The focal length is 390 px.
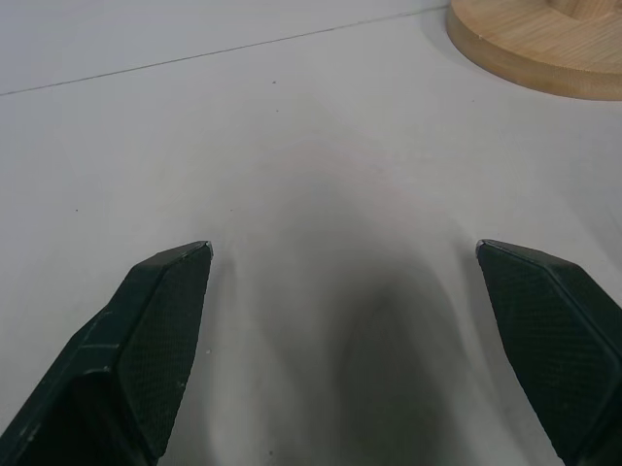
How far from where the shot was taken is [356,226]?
0.122m

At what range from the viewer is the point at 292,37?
0.214 m

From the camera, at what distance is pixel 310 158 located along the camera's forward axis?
14.5 centimetres

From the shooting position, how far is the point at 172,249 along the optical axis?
0.294 feet

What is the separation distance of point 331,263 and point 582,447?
70 millimetres

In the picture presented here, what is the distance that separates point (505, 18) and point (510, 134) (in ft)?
0.272

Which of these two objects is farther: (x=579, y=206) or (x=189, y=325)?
(x=579, y=206)

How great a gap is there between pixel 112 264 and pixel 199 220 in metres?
0.030

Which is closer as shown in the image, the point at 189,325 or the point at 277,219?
the point at 189,325

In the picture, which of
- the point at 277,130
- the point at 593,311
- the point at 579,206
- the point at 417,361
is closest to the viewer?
the point at 593,311

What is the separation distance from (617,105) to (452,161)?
83 mm

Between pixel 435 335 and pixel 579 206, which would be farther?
pixel 579 206

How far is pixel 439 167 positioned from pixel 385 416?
0.088m

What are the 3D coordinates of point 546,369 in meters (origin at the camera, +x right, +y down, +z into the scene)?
(0.044, 0.025, 0.070)

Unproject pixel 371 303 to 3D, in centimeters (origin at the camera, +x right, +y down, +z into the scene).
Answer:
(1.7, 1.9, 10.5)

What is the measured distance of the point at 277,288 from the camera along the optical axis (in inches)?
4.34

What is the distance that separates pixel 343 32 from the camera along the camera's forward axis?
212 millimetres

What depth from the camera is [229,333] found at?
0.103 m

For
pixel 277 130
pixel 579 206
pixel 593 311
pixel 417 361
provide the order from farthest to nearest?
pixel 277 130
pixel 579 206
pixel 417 361
pixel 593 311

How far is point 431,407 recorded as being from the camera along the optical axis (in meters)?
0.088

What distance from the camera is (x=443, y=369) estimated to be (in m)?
0.093

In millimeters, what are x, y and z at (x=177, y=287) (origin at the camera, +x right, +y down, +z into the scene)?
(-27, 11, 77)

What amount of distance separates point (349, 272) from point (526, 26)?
162mm
